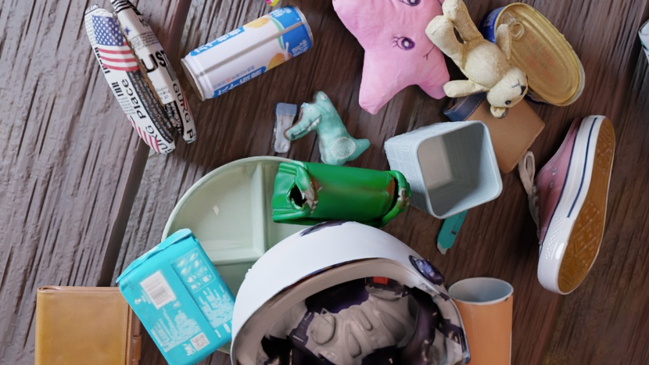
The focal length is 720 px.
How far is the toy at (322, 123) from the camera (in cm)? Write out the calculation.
Endpoints: (301, 104), (352, 160)
True span ≈ 8.6 cm
Apparent span = √((352 - 301)² + (160 - 104)²) = 76 px
Depth = focal length × true span / apparent span = 720 × 8.6 / 76 = 81.5 cm
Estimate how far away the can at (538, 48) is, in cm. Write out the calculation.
Endpoints: (502, 6), (573, 103)
True span ≈ 14.6 cm
Apparent span = √((573 - 502)² + (103 - 6)²) = 120 px
Depth = focal length × true span / apparent span = 720 × 14.6 / 120 = 87.6 cm
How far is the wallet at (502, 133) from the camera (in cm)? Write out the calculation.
Endpoints: (452, 99), (517, 165)
True span ≈ 11.2 cm
Apparent span = √((517 - 452)² + (165 - 99)²) = 93 px
Depth = focal length × true span / apparent span = 720 × 11.2 / 93 = 86.7 cm
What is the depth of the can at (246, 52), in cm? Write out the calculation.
Endpoints: (189, 81), (307, 22)
True span ≈ 14.0 cm
Apparent span = √((307 - 189)² + (81 - 22)²) = 132 px
Depth = focal length × true span / apparent span = 720 × 14.0 / 132 = 76.4 cm
